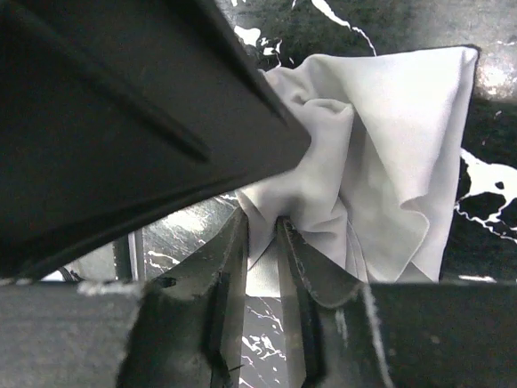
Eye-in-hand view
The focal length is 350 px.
- Distance from the end of the fingers to the blurred dark bar near (x=111, y=104), please. Answer in centimetres.
- 9.6 cm.
- Distance from the end of the fingers to the underwear near (x=395, y=139), please. Answer in centimetres.
- 6.6 cm.
